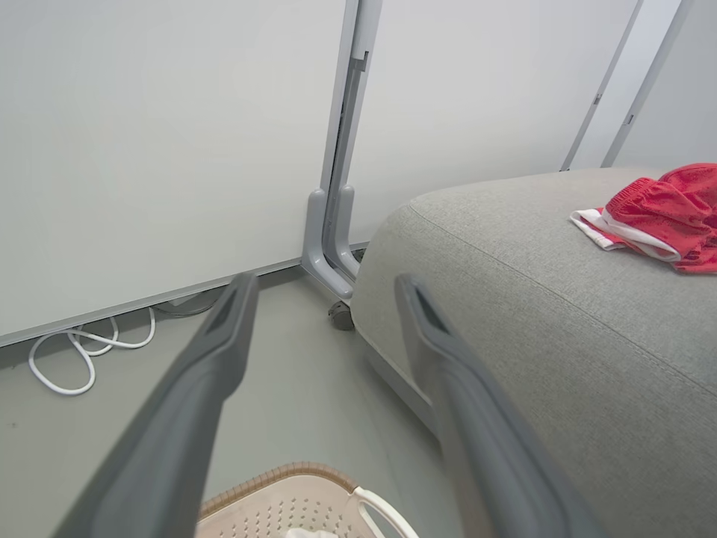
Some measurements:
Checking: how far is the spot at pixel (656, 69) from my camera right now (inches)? 44.2 inches
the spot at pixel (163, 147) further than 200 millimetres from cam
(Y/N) Y
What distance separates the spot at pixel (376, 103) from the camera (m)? 0.721 metres
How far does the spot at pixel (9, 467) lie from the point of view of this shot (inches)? 16.9 inches
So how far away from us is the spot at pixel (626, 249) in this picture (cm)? 41.8 centimetres
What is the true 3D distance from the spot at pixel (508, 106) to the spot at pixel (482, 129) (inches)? 4.2 inches
